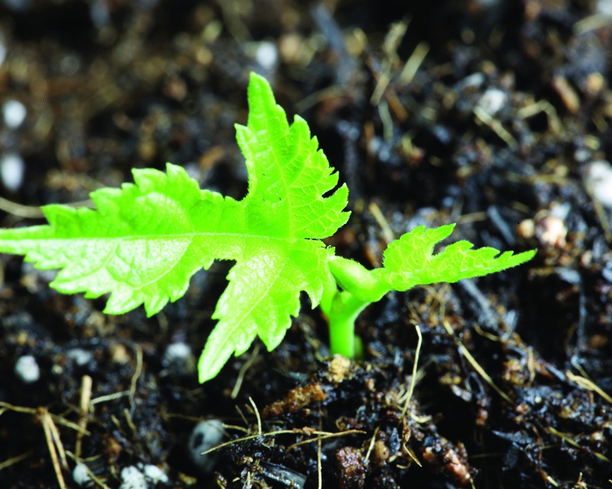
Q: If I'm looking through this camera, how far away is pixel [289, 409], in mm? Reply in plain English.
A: The distance from the camera to pixel [289, 409] is 72 mm.
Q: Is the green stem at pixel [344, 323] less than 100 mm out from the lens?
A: yes
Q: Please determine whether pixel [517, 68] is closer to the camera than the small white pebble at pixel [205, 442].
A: no
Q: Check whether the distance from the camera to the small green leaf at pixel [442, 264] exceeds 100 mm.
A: no
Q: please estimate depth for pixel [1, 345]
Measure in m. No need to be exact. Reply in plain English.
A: The estimated depth of pixel [1, 345] from the camera is 0.08 m.
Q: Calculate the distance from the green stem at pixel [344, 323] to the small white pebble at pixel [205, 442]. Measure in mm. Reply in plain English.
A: The 3D distance between the green stem at pixel [344, 323] and the small white pebble at pixel [205, 442] comes to 17 mm.
